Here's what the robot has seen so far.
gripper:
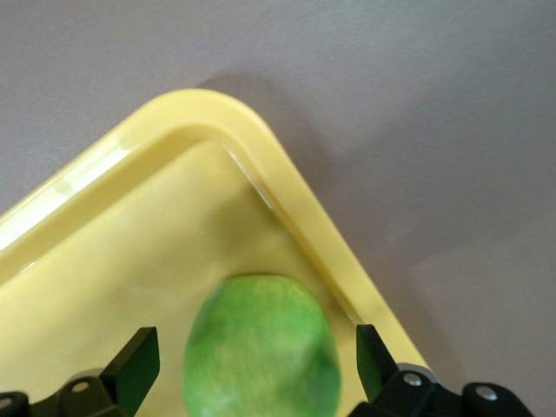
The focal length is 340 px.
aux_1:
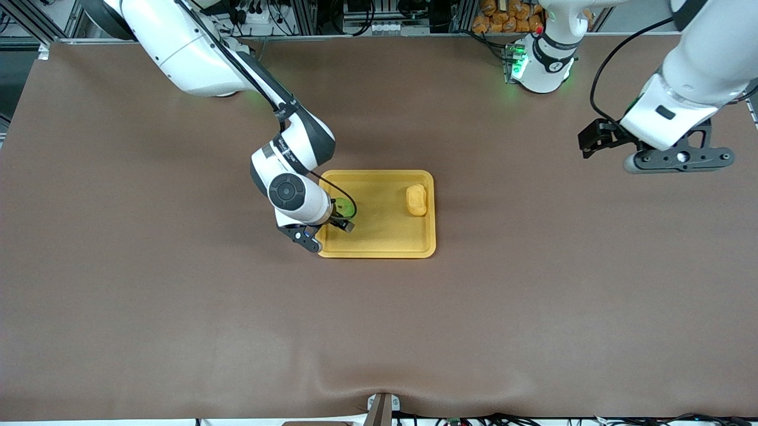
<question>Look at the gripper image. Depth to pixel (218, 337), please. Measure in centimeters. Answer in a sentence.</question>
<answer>In camera coordinates, pixel (218, 337) has a depth of 14.5 cm.</answer>
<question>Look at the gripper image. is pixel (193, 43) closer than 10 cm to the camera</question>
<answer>No</answer>
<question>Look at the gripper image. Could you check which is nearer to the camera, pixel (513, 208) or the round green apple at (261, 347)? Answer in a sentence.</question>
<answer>Comparing pixel (513, 208) and the round green apple at (261, 347), the smaller distance from the camera belongs to the round green apple at (261, 347).</answer>
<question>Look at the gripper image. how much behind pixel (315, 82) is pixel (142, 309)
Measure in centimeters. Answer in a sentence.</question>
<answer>Relative to the camera, pixel (142, 309) is deeper than pixel (315, 82) by 3.4 cm.</answer>
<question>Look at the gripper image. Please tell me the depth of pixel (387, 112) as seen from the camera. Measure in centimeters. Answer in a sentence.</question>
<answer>Pixel (387, 112) lies at roughly 16.8 cm from the camera.</answer>
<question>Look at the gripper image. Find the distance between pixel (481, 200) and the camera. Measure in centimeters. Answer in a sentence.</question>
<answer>Pixel (481, 200) lies at roughly 18.5 cm from the camera.</answer>
